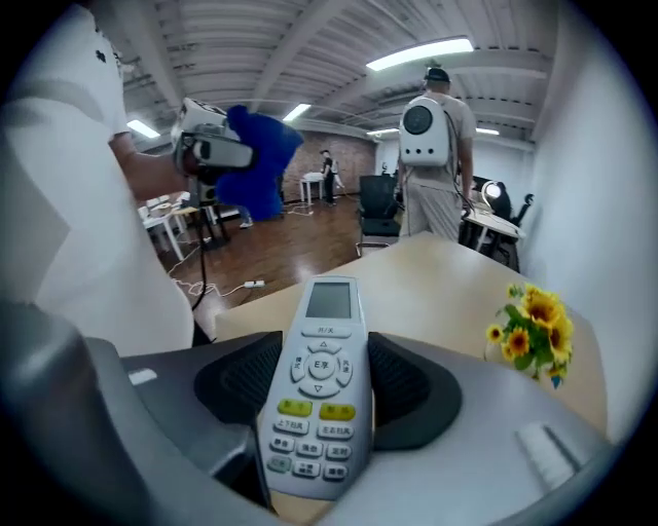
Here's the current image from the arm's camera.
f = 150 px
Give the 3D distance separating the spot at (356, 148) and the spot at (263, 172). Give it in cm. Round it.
about 593 centimeters
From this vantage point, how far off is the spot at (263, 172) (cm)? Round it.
about 13 centimeters
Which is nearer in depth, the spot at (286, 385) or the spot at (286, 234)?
the spot at (286, 385)
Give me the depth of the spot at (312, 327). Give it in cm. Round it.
about 10 centimeters
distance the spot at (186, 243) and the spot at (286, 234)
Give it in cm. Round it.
about 190 centimeters
